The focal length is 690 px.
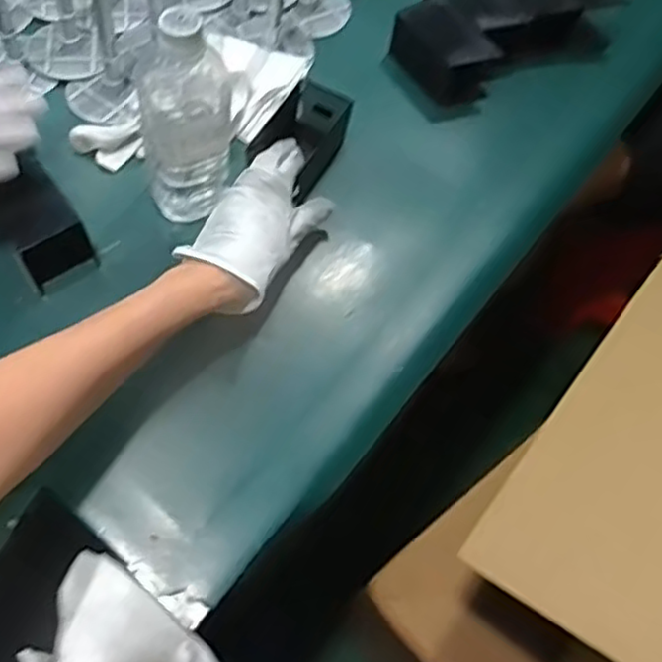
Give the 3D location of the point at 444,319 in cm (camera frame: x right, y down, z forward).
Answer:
(9.6, -1.2, 61.3)

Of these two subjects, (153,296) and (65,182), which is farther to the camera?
(65,182)

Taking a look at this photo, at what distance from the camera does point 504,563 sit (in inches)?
25.45

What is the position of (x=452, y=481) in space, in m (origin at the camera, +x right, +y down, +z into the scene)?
(0.175, 0.220, 1.077)

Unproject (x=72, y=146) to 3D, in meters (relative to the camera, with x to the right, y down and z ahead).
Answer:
(-0.243, -0.173, 0.611)

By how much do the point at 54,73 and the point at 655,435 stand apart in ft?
2.216

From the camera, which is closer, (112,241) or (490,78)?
(112,241)

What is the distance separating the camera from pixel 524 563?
0.645 m

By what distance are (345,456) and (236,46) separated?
1.418 feet

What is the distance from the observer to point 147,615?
409mm

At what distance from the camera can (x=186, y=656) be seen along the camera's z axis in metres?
0.396

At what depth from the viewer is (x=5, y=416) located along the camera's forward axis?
1.215 ft

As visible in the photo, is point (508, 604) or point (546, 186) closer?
point (546, 186)

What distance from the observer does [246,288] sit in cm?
49.9

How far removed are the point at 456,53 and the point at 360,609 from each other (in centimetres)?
80.7

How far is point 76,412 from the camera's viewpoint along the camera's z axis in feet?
1.379

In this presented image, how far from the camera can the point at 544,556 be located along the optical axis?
64.4cm

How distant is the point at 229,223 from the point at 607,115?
439 mm

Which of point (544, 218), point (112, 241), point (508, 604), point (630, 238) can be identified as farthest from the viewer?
point (630, 238)

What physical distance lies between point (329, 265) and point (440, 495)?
1.939 ft

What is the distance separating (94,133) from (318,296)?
260 mm

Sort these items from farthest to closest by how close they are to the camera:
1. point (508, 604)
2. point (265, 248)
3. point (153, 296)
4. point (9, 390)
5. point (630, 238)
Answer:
1. point (630, 238)
2. point (508, 604)
3. point (265, 248)
4. point (153, 296)
5. point (9, 390)

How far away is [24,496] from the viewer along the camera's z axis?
0.621 m
